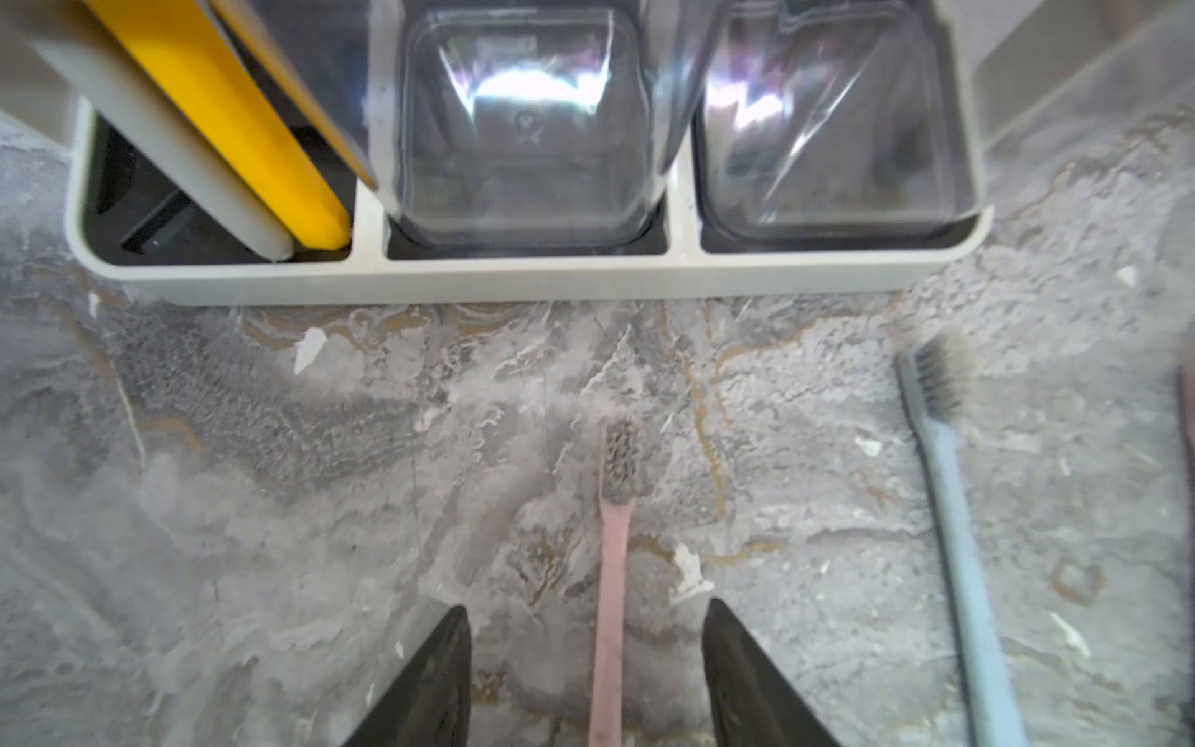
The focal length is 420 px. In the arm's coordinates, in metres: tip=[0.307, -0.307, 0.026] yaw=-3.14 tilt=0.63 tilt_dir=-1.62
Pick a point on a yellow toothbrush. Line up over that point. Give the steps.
Yellow toothbrush: at (168, 35)
Where the gripper would land: (585, 598)
Offset right in the image ~ -0.062 m
Offset up in the image ~ 0.091 m
Image right, in the arm's axes = (cos(yaw), sin(yaw)) = (cos(-3.14), sin(-3.14)) = (-1.000, -0.002)
Image up, in the arm's axes = (-sin(yaw), cos(yaw)) = (0.002, -1.000)
Move = offset right * image right + offset up * image up = -0.062 * (-1.000, -0.002) + 0.091 * (0.002, -1.000) = (0.062, -0.091) m
Target = tip + move = (0.307, -0.307) + (0.062, -0.091) = (0.369, -0.398) m
Distance to move = sqrt(0.062**2 + (-0.091)**2) = 0.110 m
Lined up already (within 0.02 m)? 0.110 >= 0.02, so no
